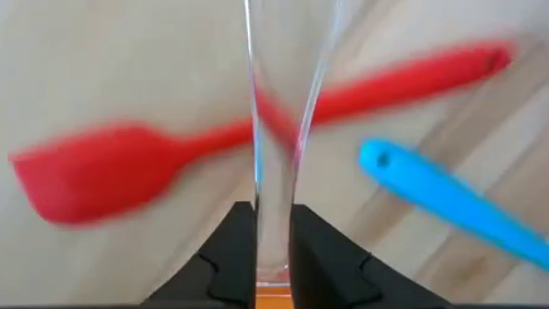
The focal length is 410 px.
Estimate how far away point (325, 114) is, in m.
0.171
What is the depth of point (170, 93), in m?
0.166
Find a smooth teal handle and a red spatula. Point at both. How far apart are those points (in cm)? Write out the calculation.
Smooth teal handle: pixel (405, 172), depth ≈ 17.5 cm
Red spatula: pixel (99, 171), depth ≈ 17.2 cm
Offset in the image plane ≈ 13.0 cm
Depth offset = 17.5 − 17.2 = 0.3 cm
Straight-line distance = √(offset in the image plane² + depth offset²) = √(13.0² + 0.3²) = 13.0 cm
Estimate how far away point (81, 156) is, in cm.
17.0
